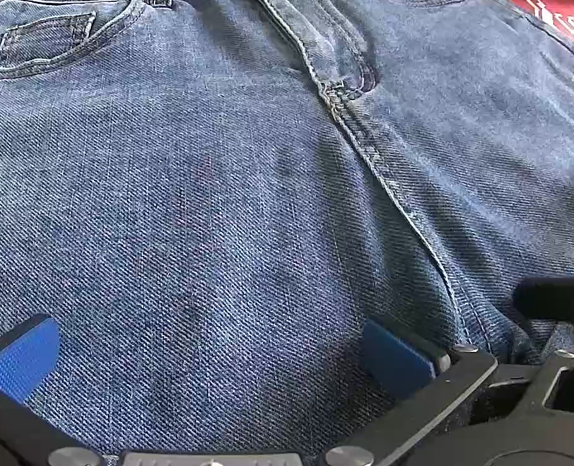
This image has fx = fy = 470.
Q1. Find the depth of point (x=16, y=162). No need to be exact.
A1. 0.18 metres.

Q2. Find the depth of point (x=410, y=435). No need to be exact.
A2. 0.07 metres.

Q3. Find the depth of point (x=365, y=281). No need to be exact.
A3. 0.17 metres.

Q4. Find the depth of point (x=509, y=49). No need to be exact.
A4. 0.27 metres.

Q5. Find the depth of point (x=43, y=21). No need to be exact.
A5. 0.22 metres.

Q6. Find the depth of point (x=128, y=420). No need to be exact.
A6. 0.13 metres.

